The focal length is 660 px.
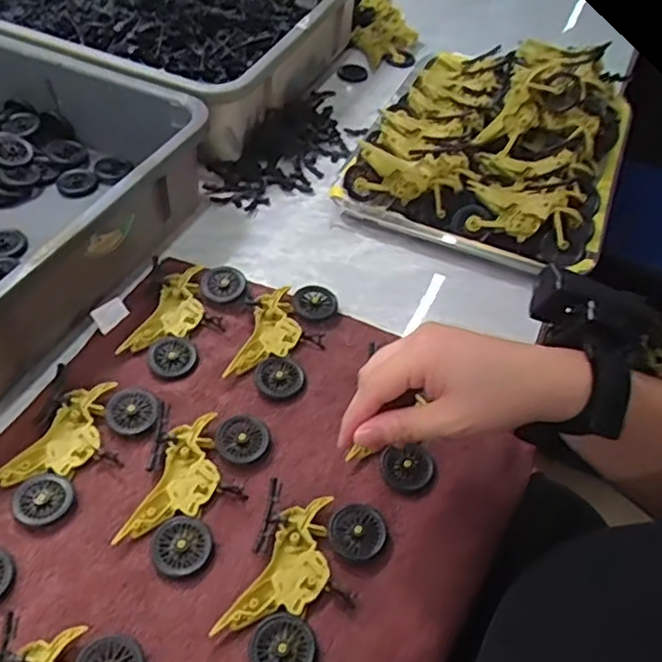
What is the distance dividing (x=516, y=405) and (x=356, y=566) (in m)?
0.15

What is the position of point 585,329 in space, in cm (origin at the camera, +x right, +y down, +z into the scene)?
(15.0, -0.1, 38.9)

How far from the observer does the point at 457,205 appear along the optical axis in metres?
0.64

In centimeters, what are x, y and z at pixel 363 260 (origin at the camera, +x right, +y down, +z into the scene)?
(3.1, -6.7, 62.3)

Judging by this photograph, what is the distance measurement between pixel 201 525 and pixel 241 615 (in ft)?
0.21

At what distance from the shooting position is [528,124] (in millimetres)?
700

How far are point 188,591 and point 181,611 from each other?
0.041 ft

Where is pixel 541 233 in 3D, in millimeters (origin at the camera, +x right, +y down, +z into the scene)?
(199, -92, 623)

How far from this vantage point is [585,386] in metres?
0.37

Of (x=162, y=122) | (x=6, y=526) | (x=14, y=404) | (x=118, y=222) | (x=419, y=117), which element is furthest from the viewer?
(x=419, y=117)

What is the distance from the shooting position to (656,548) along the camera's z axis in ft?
1.20

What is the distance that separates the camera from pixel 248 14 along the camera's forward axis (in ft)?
2.55

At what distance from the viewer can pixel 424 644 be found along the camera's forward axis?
1.283 feet

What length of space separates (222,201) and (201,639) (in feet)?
1.37

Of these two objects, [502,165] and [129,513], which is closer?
[129,513]

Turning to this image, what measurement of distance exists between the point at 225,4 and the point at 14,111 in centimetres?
27.0

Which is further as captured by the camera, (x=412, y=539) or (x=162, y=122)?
(x=162, y=122)

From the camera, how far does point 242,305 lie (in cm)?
55.4

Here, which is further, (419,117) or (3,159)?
(419,117)

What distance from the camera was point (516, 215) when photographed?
24.53 inches

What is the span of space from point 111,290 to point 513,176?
0.41m

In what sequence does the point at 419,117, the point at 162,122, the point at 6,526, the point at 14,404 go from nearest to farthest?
the point at 6,526, the point at 14,404, the point at 162,122, the point at 419,117

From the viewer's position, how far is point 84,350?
51.1 cm
